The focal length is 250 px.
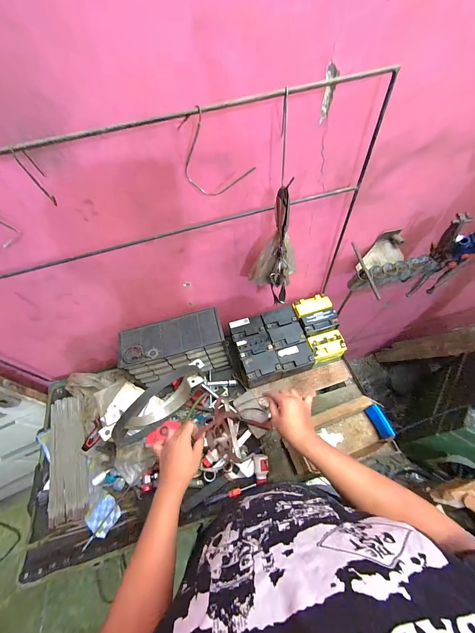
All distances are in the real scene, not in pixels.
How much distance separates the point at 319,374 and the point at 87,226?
75.9cm

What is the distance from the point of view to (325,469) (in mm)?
459

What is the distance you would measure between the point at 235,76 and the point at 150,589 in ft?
2.538

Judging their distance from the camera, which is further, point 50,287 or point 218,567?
point 50,287

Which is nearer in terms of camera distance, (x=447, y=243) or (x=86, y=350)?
(x=447, y=243)

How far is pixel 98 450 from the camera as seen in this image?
0.729 metres

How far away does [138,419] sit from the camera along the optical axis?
719 mm

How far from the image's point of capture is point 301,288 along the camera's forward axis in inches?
33.07

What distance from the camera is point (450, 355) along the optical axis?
118.9 centimetres

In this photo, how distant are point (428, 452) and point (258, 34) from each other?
65.41 inches

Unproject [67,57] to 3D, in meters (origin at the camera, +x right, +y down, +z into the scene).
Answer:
(-0.216, -0.330, 0.321)

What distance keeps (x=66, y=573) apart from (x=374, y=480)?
4.910 feet

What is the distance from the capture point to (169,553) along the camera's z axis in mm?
416

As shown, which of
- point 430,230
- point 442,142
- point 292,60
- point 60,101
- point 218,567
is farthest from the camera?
point 430,230

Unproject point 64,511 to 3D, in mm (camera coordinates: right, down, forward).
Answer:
(-453, 511, 660)

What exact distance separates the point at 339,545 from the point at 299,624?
0.081 meters

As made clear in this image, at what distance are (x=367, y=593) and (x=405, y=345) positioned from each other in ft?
4.747

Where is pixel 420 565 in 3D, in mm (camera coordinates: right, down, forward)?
(158, 215, 218)

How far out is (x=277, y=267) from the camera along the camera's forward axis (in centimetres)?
59.5

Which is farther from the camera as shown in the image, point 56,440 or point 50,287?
point 56,440

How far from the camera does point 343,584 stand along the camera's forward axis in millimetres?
207

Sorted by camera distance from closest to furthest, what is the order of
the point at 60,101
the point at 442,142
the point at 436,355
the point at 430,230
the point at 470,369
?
the point at 60,101
the point at 442,142
the point at 430,230
the point at 470,369
the point at 436,355

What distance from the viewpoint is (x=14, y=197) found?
423 mm
